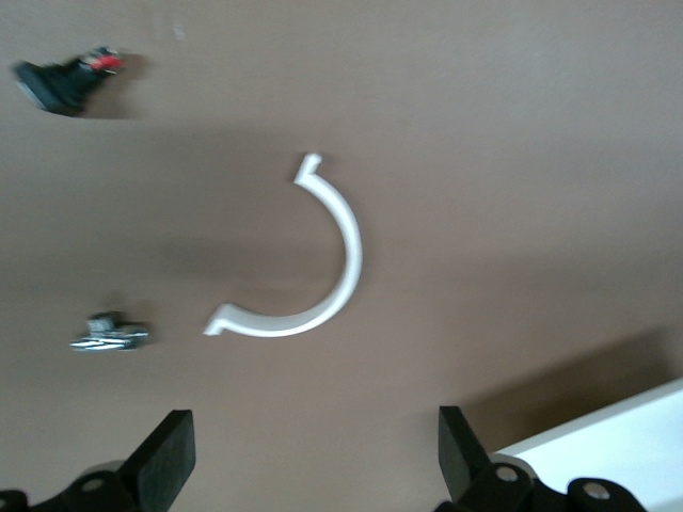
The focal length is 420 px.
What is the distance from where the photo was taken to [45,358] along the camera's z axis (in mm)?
416

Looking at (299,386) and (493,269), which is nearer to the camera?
(493,269)

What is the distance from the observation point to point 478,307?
0.408m

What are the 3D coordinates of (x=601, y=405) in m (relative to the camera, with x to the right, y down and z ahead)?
(0.289, 0.164, 0.461)

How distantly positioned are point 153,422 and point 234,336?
14.8 centimetres

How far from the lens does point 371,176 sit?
357 millimetres

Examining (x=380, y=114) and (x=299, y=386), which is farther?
(x=299, y=386)

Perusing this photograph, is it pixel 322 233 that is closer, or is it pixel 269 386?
pixel 322 233

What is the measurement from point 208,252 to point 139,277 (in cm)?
7.2

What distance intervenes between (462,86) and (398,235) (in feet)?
0.439

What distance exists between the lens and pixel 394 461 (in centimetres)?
48.1

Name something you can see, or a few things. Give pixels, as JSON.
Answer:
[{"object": "ring", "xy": [353, 252]}]

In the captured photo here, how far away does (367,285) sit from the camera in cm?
39.5

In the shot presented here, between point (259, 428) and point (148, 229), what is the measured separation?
0.245 meters

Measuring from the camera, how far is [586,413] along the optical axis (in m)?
0.464

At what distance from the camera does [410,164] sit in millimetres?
354

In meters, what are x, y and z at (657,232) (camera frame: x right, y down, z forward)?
(0.293, -0.027, 0.383)

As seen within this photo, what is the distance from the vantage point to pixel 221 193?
1.175ft
